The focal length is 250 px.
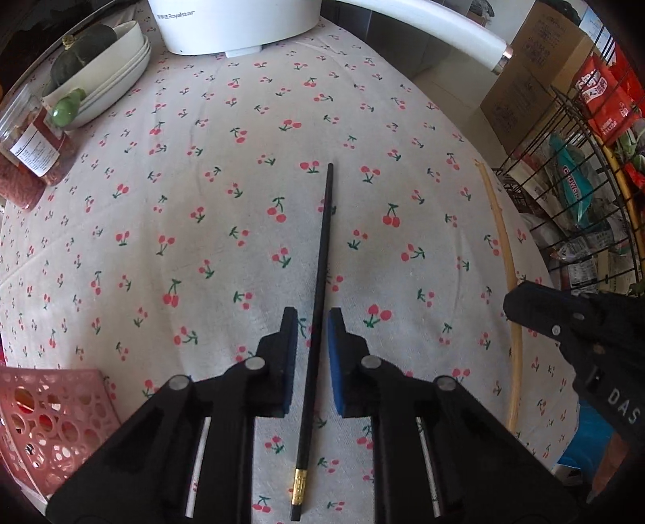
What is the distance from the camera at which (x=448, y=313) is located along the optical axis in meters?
0.138

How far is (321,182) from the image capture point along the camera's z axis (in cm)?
16.3

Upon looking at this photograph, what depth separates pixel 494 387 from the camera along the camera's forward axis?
119 mm

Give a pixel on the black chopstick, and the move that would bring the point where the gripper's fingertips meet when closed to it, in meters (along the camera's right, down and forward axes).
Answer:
[323,282], offset (0.007, -0.018, 0.011)

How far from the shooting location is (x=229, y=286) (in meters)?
0.139

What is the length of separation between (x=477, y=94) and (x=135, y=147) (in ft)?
3.900

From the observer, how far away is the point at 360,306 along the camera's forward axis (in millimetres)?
139

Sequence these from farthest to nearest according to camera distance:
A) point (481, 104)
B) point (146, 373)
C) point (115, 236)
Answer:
point (481, 104)
point (115, 236)
point (146, 373)

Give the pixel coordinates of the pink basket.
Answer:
[53,419]

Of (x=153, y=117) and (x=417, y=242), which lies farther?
(x=153, y=117)

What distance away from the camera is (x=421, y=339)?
0.133 m

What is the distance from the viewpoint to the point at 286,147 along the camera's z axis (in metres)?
0.170

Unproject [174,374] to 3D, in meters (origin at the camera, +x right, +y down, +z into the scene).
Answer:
(-0.083, 0.073, 0.120)

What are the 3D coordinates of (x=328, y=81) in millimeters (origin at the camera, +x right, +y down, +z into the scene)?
(16, -165, 197)

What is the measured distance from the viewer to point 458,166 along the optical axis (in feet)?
0.571

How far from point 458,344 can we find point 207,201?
7.52 inches

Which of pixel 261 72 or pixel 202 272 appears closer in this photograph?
pixel 202 272

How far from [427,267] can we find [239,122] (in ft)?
0.588

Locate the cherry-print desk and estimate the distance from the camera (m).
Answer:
[202, 242], 0.146 m

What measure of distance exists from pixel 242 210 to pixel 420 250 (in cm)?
11.8
